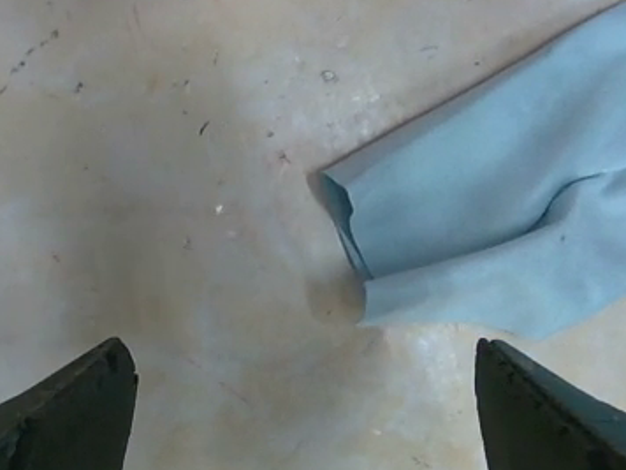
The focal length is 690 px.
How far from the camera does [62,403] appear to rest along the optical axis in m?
0.106

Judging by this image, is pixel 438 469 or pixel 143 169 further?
pixel 438 469

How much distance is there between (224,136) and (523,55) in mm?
82

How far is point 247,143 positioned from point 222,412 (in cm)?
6.5

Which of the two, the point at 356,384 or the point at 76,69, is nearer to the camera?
the point at 76,69

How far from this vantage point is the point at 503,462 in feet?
0.414

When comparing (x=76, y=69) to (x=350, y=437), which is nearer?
(x=76, y=69)

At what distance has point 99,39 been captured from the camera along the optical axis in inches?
6.03

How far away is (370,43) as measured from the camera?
170 millimetres

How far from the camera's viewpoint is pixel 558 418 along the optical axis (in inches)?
3.92

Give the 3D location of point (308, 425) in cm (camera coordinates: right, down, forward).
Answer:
(-0.1, 4.8, 17.1)

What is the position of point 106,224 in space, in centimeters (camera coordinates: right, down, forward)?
(-4.7, -0.2, 15.5)

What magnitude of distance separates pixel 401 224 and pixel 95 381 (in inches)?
3.30

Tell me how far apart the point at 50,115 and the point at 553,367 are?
0.145 meters

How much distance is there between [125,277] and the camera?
0.516ft

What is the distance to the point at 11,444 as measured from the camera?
8.9 centimetres

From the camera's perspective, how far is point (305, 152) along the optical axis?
0.167 metres

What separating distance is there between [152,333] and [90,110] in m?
0.053

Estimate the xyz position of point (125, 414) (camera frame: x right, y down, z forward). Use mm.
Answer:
(-39, 37, 139)

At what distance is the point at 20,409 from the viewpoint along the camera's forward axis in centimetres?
10.2

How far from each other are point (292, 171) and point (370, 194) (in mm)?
20
